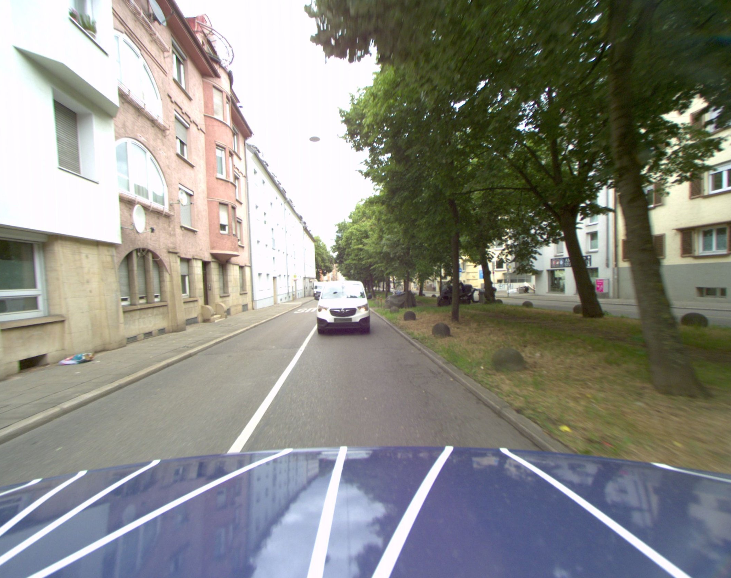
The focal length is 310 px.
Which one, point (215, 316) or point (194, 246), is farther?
point (215, 316)

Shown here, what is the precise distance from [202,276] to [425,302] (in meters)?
16.4

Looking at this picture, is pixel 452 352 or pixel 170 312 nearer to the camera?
pixel 452 352

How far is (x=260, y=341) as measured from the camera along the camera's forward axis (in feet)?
33.8

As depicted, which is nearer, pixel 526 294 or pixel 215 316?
pixel 215 316

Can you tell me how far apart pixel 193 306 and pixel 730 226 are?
25.7 metres

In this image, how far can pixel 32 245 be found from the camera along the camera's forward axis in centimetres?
631

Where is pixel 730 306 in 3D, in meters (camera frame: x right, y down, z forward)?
(16.69, 0.80, 15.64)

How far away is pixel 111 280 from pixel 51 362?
2.63 meters

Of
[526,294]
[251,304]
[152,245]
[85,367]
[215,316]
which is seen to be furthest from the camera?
[526,294]

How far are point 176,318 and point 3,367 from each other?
5895 mm

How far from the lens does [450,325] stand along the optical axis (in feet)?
36.2

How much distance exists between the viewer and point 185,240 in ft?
45.3

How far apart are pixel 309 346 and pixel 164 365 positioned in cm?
361

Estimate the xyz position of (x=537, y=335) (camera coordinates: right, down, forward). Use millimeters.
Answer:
(4262, 1169, 8165)

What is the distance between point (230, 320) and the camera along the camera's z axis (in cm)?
1660

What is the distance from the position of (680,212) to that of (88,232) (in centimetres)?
2642

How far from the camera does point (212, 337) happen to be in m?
11.0

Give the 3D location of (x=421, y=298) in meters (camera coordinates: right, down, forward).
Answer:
(5.09, 0.87, 29.65)

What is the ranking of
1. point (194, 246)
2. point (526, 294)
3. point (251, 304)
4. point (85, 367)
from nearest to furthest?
point (85, 367), point (194, 246), point (251, 304), point (526, 294)

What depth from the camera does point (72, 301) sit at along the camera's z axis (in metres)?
6.95

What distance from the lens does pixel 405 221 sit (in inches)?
440

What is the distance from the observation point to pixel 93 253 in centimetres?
780
